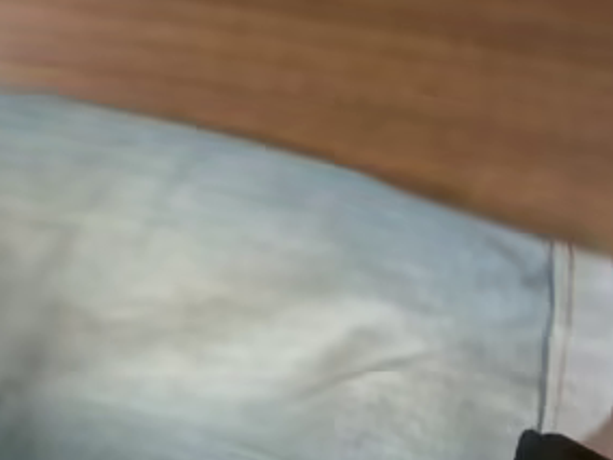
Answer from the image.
Taking depth into account, the surface at <20, 5> and the surface at <290, 87> are 13.5 cm apart.
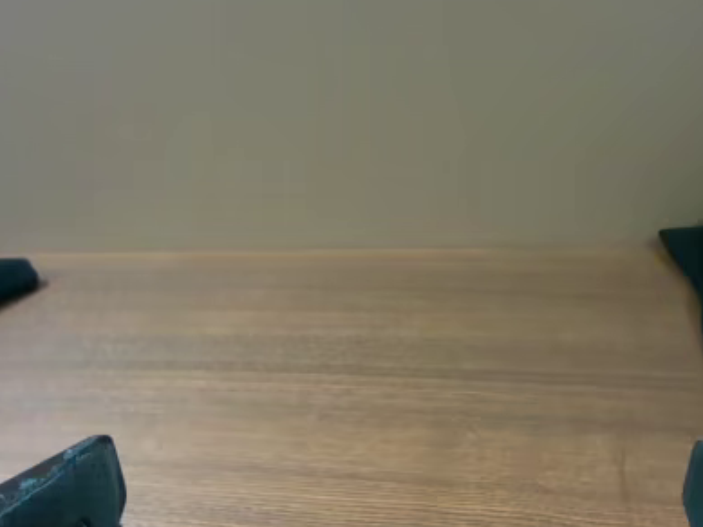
Taking depth into account, the surface at <465, 145> and the surface at <644, 524> are 37.8 cm apart.
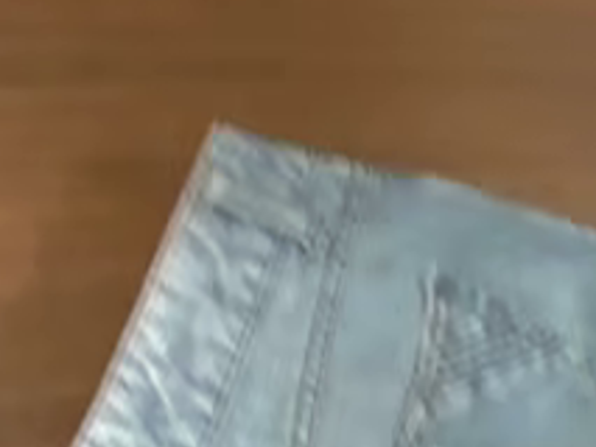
Taking depth into account, the surface at <351, 155> and the surface at <26, 46> are 13.9 cm apart.
